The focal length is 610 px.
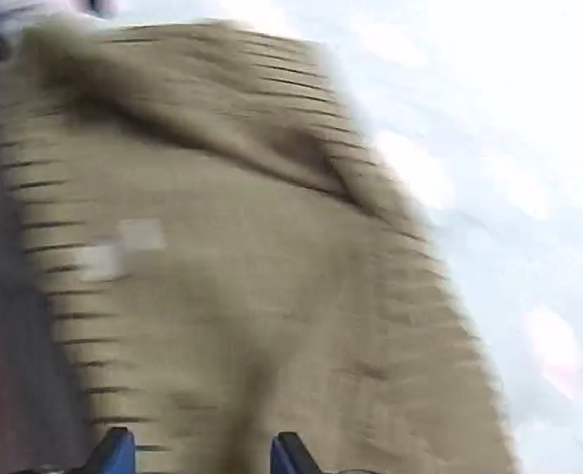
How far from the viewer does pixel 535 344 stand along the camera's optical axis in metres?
0.46

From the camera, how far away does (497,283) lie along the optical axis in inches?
18.66

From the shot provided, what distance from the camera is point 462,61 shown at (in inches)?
28.04

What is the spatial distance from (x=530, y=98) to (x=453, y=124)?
252mm

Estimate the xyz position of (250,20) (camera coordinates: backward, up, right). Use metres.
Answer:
(-0.519, 0.191, -0.033)

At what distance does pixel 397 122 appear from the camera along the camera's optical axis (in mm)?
536

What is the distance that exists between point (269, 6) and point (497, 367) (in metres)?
0.37

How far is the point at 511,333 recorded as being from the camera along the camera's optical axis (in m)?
0.45

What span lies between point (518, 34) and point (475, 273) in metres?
0.65

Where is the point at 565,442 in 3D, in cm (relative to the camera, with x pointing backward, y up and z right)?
(-40.9, -14.6, 20.8)

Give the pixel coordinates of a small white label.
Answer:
(139, 237)

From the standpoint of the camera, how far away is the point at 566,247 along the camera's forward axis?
1.900 ft

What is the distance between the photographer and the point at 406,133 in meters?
0.53

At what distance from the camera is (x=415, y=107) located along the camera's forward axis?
0.57 metres

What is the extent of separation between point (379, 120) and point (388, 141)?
0.084ft
